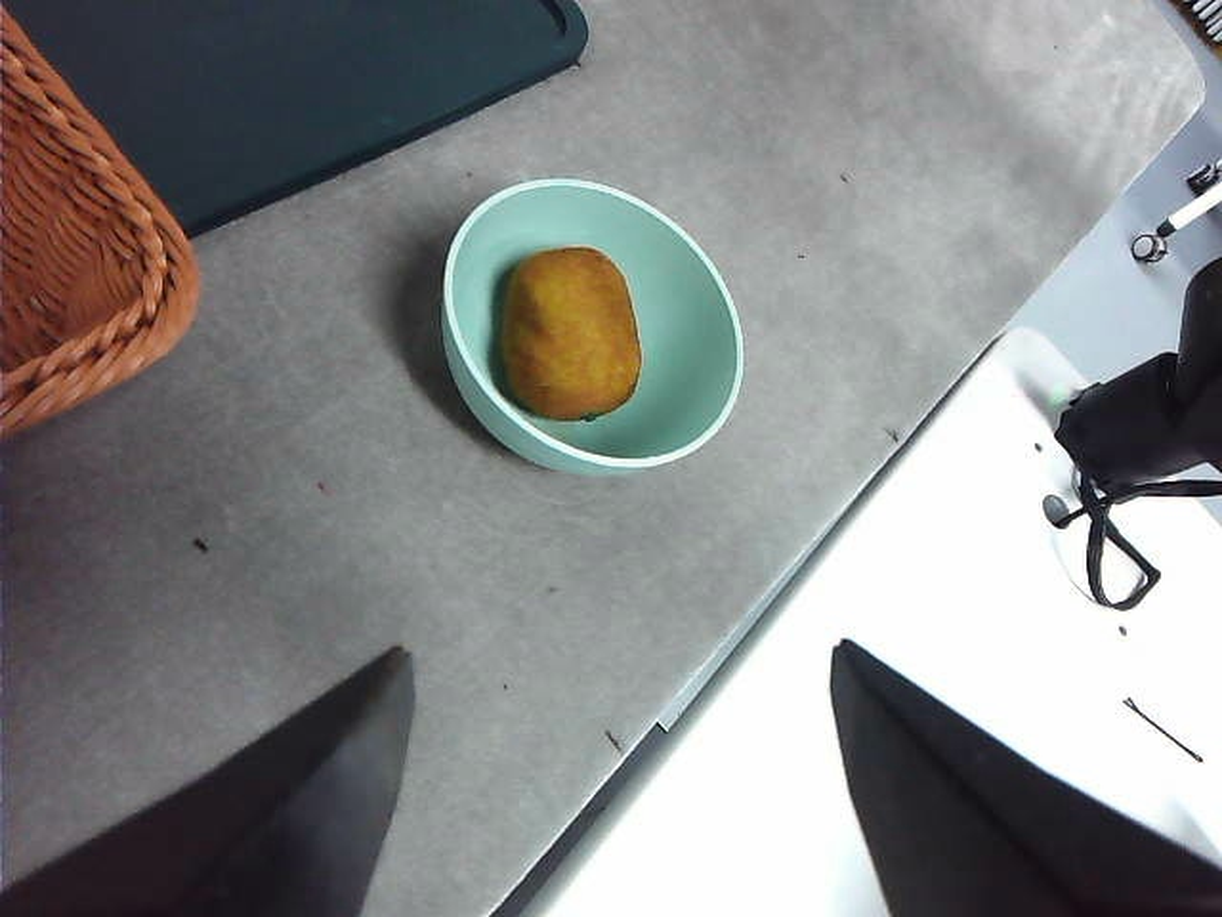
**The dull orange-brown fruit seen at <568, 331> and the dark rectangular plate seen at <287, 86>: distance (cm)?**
About 16.1 cm.

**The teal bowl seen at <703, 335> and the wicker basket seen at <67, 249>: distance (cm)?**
About 22.4 cm.

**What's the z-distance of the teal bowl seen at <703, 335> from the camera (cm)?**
About 36.0 cm.

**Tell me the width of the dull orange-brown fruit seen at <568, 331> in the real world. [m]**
About 0.054 m.

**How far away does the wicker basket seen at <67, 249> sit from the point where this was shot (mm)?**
About 268 mm.

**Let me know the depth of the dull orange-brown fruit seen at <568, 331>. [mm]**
About 324 mm.

